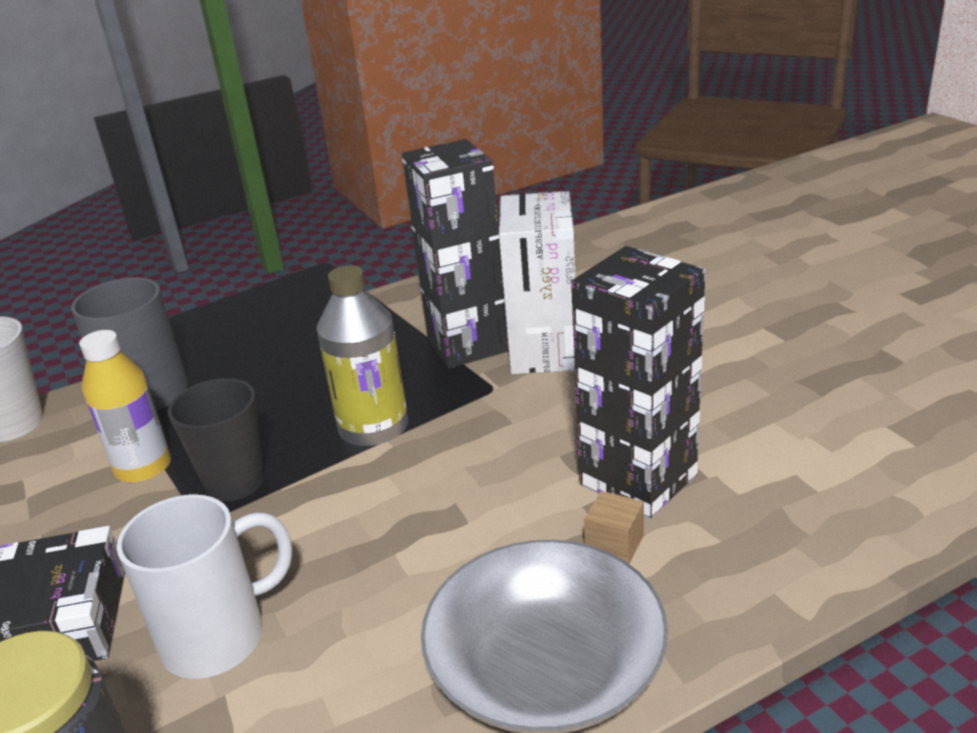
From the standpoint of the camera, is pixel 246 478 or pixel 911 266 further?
pixel 911 266

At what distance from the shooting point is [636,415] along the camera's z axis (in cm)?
73.6

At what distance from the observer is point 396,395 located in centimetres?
88.7

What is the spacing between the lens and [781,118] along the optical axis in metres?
2.46

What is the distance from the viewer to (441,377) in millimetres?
983

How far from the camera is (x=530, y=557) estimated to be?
0.71 metres

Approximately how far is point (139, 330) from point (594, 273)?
0.47 metres

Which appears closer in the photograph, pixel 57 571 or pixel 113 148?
pixel 57 571

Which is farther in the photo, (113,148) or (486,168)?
(113,148)

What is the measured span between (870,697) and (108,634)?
126.0cm

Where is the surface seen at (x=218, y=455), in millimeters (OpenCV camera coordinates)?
(-226, 75, 810)

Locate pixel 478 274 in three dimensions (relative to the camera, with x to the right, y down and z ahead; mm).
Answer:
(-10, -91, 953)

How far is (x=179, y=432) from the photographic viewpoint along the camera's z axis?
2.638 ft

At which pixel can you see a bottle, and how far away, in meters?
[122,409], 0.840 meters

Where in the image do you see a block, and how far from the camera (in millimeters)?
(615, 525), 727 millimeters

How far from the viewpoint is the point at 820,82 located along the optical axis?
161.50 inches

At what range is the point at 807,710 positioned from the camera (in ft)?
5.02

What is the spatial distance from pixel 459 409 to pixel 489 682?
12.96 inches

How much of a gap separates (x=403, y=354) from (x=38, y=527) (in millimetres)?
385
